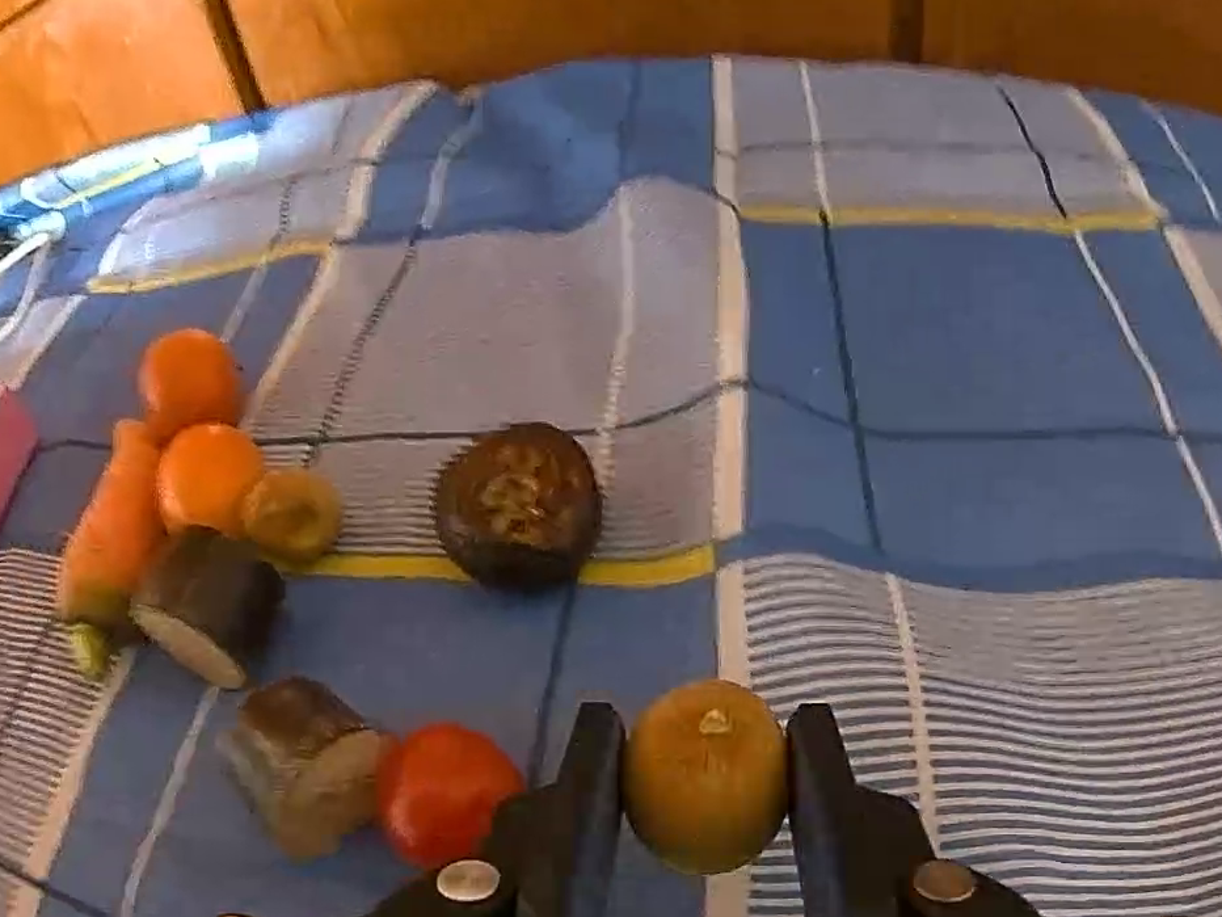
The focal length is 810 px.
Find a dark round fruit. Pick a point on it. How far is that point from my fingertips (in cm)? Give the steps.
Where the fingertips would meet: at (709, 733), depth ≈ 12.9 cm
Dark round fruit: at (521, 505), depth ≈ 18.2 cm
Ahead = object depth - fingertip depth = 18.2 - 12.9 = 5.3 cm
Right of the fingertips ≈ -4.3 cm
Down from the fingertips ≈ -3.8 cm
Total distance = sqrt(ahead^2 + right^2 + down^2) = sqrt(5.3^2 + (-4.3)^2 + (-3.8)^2) = 7.8 cm
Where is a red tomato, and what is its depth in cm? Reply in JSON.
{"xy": [446, 787], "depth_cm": 13.6}
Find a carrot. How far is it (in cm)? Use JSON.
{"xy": [114, 535], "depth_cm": 18.5}
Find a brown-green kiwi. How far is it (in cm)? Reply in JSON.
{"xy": [704, 778], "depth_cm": 10.9}
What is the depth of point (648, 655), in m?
0.175
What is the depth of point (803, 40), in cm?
37.7
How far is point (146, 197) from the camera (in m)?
0.387
